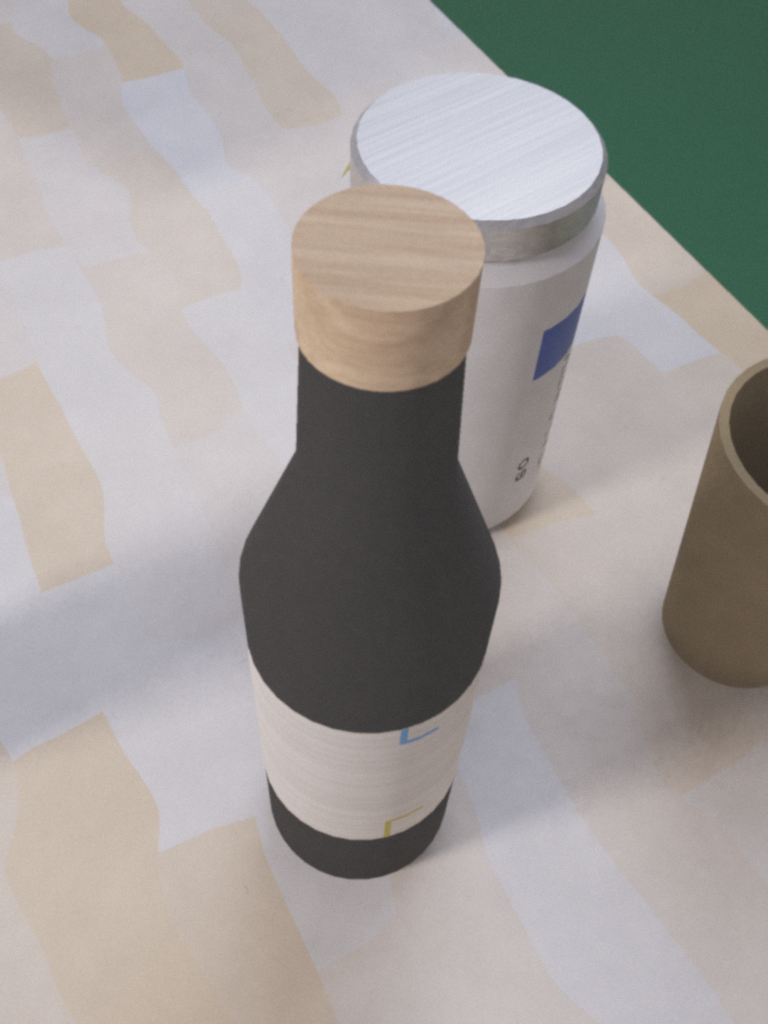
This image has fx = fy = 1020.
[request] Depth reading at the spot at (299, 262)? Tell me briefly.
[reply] Roughly 0.154 metres from the viewpoint.
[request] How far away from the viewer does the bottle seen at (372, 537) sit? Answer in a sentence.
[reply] The depth is 0.192 metres.
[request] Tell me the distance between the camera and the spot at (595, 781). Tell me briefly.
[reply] 0.349 metres.
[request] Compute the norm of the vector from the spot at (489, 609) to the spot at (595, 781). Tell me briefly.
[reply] Close to 0.153 metres.
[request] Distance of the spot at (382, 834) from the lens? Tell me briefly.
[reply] Maybe 0.293 metres.
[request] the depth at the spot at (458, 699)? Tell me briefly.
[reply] 0.239 metres or so.
